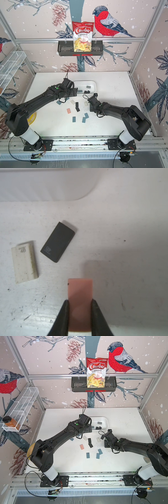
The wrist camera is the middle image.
* **the black eraser at column 57, row 242 width across:** 26 mm
* **physical length of the black eraser at column 57, row 242:** 45 mm
* **the pink eraser at column 80, row 290 or the white eraser at column 24, row 262 in front:** The pink eraser
* **estimated depth of the black eraser at column 57, row 242:** 121 mm
